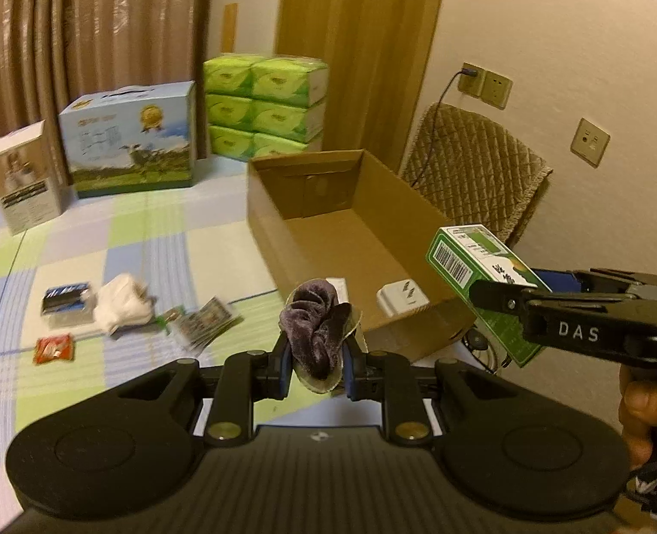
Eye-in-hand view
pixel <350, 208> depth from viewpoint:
61.7 centimetres
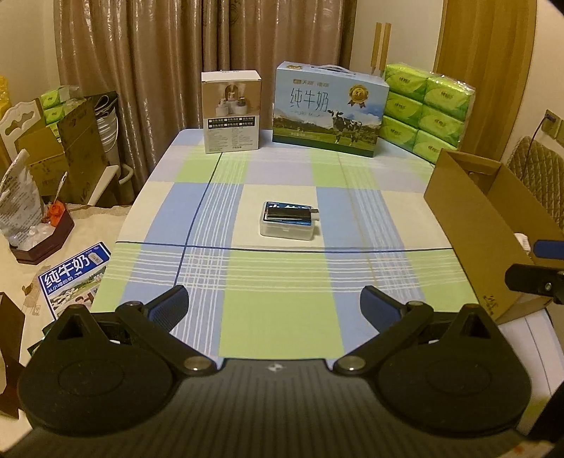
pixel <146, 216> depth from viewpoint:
43.4 centimetres
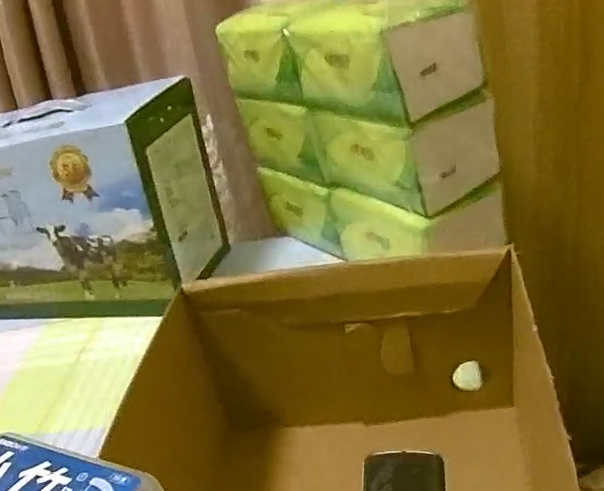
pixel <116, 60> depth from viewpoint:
146.2 centimetres
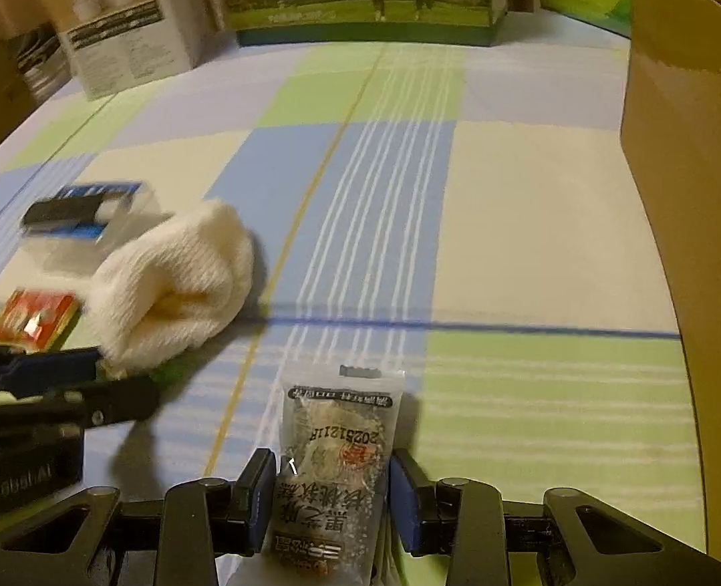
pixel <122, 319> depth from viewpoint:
18.0 centimetres
